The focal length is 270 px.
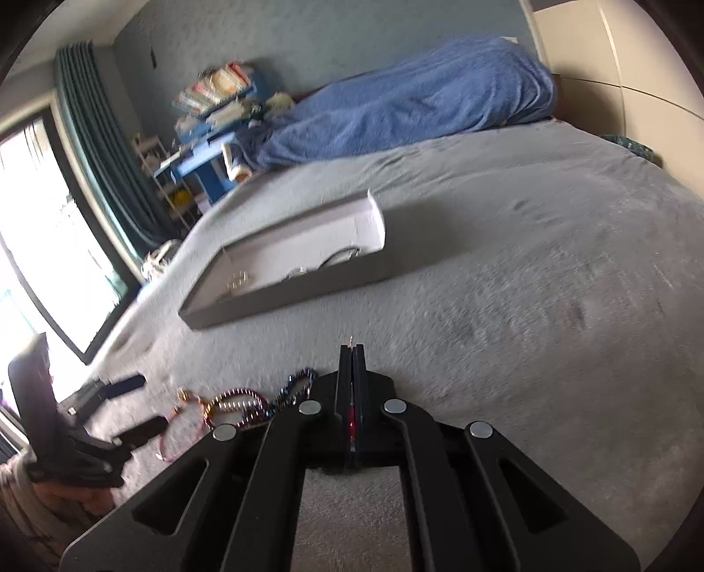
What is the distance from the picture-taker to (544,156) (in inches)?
16.51

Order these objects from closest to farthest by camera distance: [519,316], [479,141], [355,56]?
1. [519,316]
2. [479,141]
3. [355,56]

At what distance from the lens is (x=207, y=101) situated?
1.338 meters

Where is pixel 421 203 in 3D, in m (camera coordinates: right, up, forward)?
(0.115, 0.135, 0.404)

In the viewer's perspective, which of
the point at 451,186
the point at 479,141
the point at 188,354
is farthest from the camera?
the point at 479,141

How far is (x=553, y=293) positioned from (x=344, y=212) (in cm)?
33.3

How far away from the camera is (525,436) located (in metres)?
0.120

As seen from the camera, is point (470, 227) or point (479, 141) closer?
point (470, 227)

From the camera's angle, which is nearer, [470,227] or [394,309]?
[394,309]

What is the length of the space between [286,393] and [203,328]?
196 millimetres

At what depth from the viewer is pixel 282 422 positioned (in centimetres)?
7.1

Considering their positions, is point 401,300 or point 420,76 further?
point 420,76

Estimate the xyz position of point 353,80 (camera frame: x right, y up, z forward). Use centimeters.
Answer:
(2.2, 98.0, 99.6)

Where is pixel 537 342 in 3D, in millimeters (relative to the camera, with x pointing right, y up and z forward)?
(143, -40, 166)

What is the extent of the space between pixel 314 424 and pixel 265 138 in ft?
4.197

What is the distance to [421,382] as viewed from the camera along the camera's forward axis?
18.3 cm

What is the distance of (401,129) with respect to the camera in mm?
834

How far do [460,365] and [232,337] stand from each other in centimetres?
25.2

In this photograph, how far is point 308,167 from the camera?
94.0 centimetres

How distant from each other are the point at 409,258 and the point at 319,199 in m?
0.355

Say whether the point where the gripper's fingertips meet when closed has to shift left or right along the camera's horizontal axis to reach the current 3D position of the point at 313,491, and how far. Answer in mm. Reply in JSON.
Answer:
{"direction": "left", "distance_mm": 24}

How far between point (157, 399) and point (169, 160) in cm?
167.6

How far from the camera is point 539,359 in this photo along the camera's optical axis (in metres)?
0.155

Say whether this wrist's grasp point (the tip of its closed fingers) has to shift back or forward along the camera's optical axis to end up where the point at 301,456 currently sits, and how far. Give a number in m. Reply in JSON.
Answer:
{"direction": "back", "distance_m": 0.067}

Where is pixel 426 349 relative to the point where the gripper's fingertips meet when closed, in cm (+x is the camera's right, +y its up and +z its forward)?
(6.0, -1.1, 7.4)

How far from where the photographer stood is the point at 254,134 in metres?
1.089

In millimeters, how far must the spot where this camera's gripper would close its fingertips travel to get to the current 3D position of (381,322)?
117
